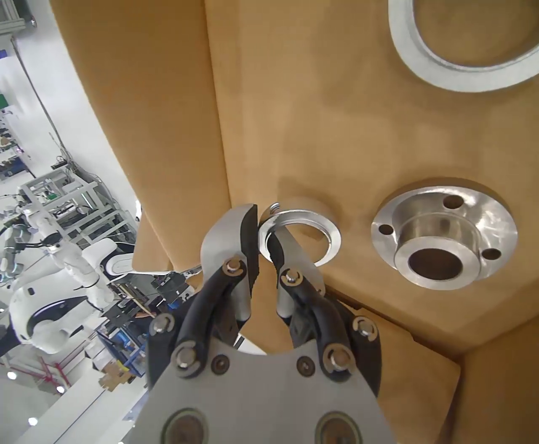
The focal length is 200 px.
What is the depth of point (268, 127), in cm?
11.3
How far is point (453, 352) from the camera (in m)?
0.13
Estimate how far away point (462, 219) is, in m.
0.08
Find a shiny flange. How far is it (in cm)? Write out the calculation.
Pixel: (444, 229)
Edges: (424, 186), (465, 286)
Size in pixels = sqrt((465 - 424)**2 + (286 - 186)**2) = 108 px
Physical size ~ 4.5 cm
Distance = focal length * physical size / size in pixels = 200 * 4.5 / 108 = 8.3 cm
